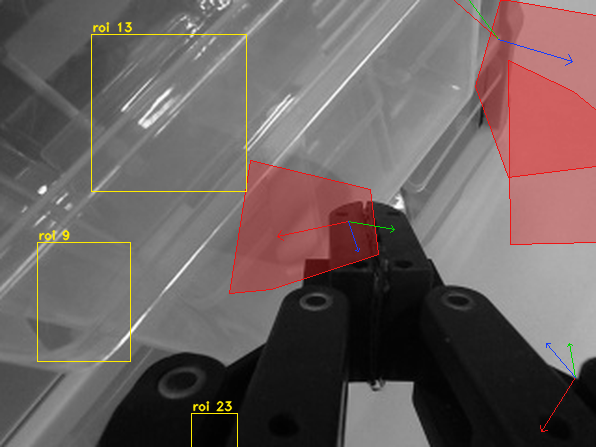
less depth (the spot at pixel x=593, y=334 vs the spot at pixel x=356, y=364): the spot at pixel x=356, y=364
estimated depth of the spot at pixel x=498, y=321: 2.6 inches
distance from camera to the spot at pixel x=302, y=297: 3.0 inches
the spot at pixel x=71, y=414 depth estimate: 5.5 inches
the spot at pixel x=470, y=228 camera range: 12.9 inches
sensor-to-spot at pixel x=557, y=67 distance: 14.2 inches
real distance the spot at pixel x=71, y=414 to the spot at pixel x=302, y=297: 4.3 inches
